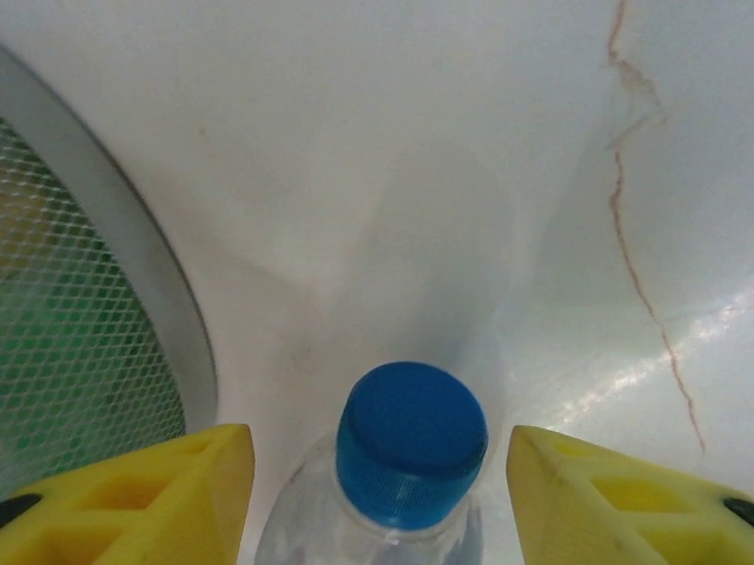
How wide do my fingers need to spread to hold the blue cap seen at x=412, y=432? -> 2.8 cm
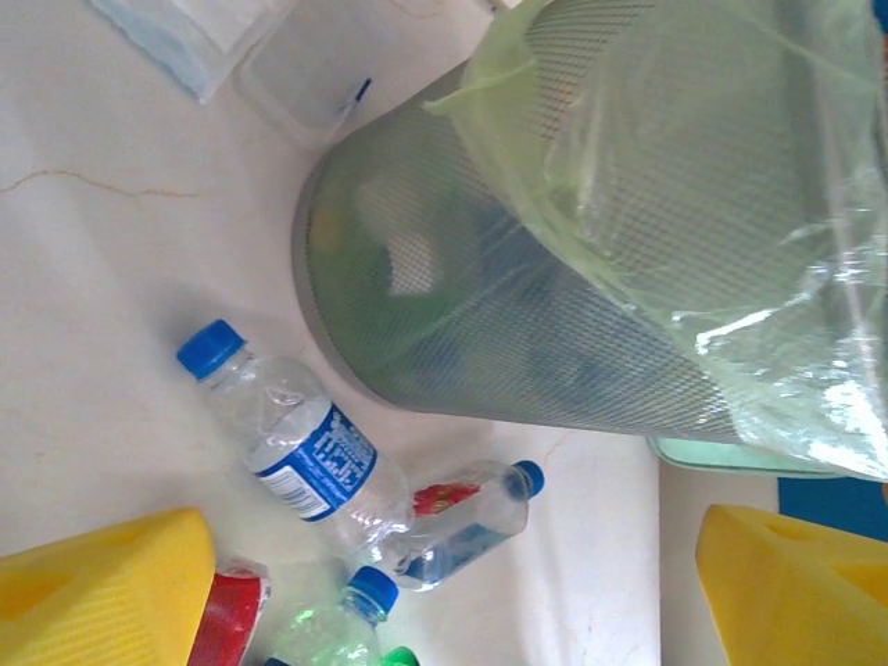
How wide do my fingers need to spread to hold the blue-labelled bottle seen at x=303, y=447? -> 5.3 cm
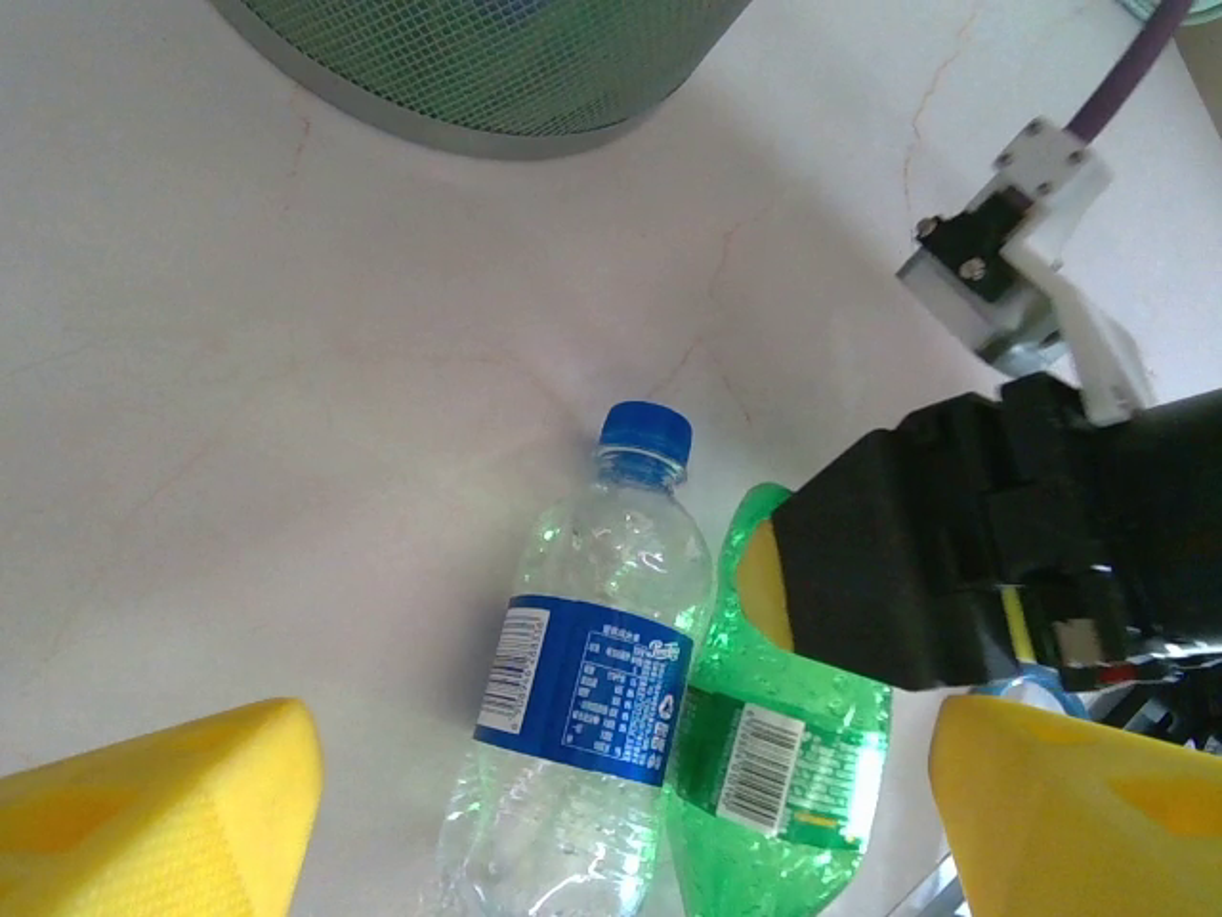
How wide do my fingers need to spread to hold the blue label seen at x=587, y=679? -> 5.2 cm
